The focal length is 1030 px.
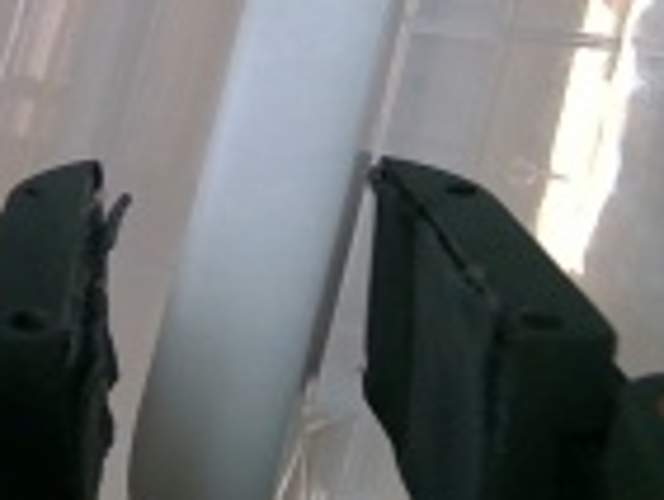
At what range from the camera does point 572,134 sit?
30.1 cm

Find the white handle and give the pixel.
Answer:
(289, 96)

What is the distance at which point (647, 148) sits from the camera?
0.294m

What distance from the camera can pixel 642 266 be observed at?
29.0 cm

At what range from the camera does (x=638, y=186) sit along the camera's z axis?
29.3 centimetres
